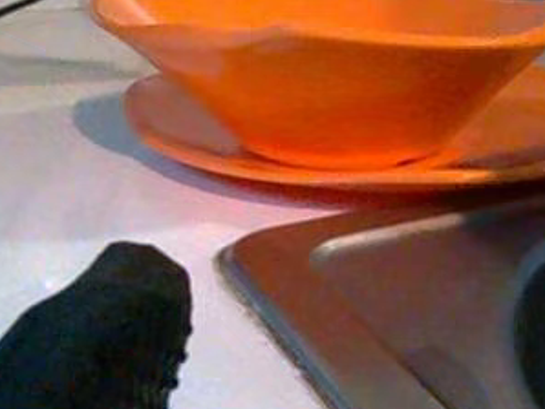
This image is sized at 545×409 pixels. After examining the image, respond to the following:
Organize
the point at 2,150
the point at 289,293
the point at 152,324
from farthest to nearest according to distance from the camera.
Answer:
1. the point at 2,150
2. the point at 289,293
3. the point at 152,324

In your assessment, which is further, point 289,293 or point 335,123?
point 335,123

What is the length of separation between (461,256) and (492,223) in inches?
1.00

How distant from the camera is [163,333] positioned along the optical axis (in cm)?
9.2

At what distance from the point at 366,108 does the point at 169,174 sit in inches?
3.45

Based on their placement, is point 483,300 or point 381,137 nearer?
point 483,300

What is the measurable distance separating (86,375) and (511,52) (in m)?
0.185

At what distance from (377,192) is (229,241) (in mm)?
54

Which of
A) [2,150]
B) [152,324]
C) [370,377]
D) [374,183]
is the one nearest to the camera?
[152,324]

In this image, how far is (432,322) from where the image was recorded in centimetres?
17.9

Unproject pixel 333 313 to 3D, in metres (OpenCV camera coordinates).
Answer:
(0.015, 0.027, 0.184)

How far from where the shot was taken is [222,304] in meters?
0.200

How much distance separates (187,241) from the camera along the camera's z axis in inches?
9.32

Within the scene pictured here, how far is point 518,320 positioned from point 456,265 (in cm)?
2.5

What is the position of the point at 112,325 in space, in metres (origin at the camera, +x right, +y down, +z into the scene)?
(-0.016, 0.013, 0.080)

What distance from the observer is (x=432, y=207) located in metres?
0.242

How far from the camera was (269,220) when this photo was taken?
0.812 ft

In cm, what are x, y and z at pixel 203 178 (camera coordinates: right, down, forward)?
(-2.5, -1.0, 28.4)

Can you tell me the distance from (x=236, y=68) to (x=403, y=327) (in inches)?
4.09

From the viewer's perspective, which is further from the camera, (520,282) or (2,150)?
(2,150)

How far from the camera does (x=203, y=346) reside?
183mm

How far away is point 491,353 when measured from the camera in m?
0.165

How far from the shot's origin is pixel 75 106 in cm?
40.5
